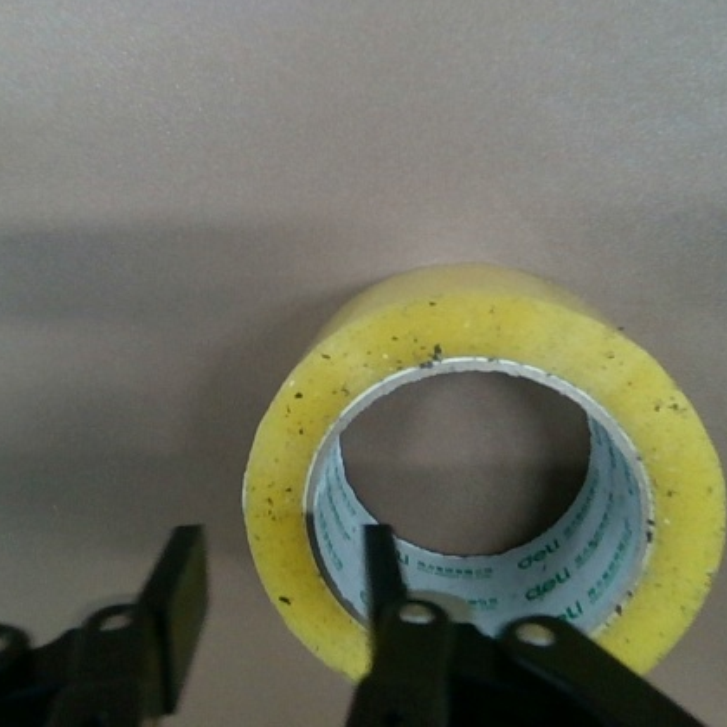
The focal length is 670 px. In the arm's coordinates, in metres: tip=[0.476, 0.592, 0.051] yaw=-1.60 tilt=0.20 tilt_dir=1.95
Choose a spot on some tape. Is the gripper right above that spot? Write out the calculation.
Tape: at (488, 476)
Spot straight below the gripper: (286, 551)
Gap right in the image ≈ 0.052 m
Gap up in the image ≈ 0.004 m
Image right, in the arm's axes = (cos(yaw), sin(yaw)) = (cos(-1.60), sin(-1.60)) = (-0.029, -1.000)
Image up, in the arm's axes = (-sin(yaw), cos(yaw)) = (1.000, -0.029)
Move = gap right × image right + gap up × image up = 0.052 × (-0.029, -1.000) + 0.004 × (1.000, -0.029) = (0.002, -0.052) m
Goal = tip + move = (0.476, 0.592) + (0.002, -0.052) = (0.478, 0.540) m
Distance to move = √(0.002² + (-0.052)²) = 0.052 m
Lined up (within 0.02 m)? 0.052 ≥ 0.02, so no
